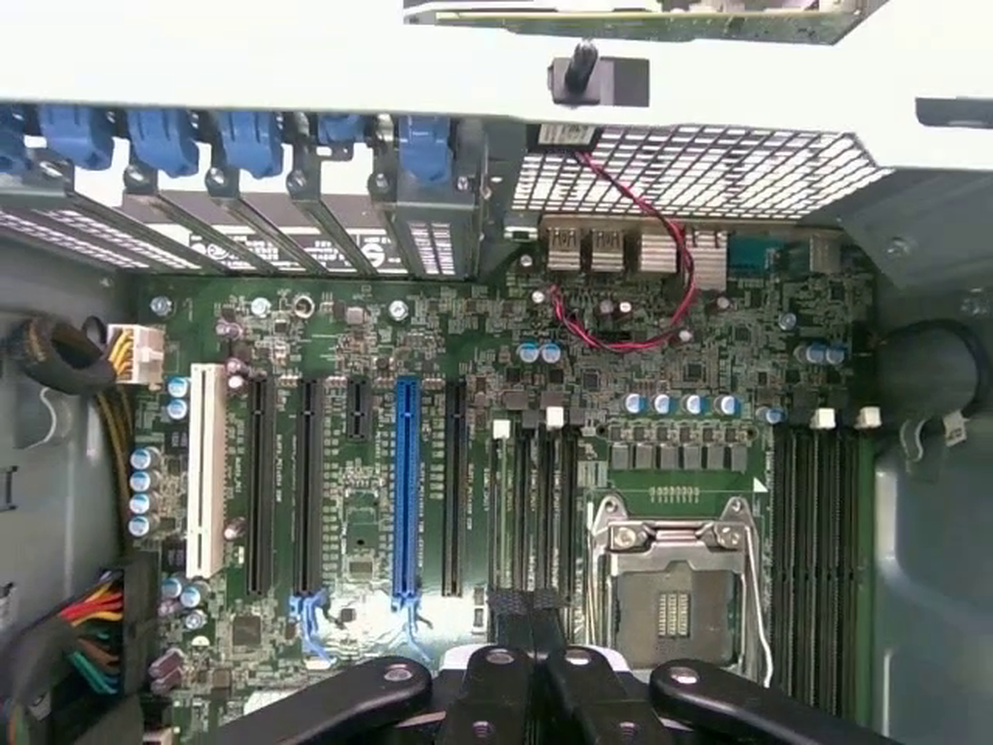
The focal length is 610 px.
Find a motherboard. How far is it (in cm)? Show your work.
Position in the image: (377, 453)
Endpoints: (137, 510), (781, 473)
Apparent span = sqrt((781 - 137)**2 + (510 - 473)**2) = 645 px
Real span ~ 27.6 cm
Depth = focal length * real span / apparent span = 610 * 27.6 / 645 = 26.1 cm
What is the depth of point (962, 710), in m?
0.23
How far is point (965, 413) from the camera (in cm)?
22.6
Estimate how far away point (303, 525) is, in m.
0.25
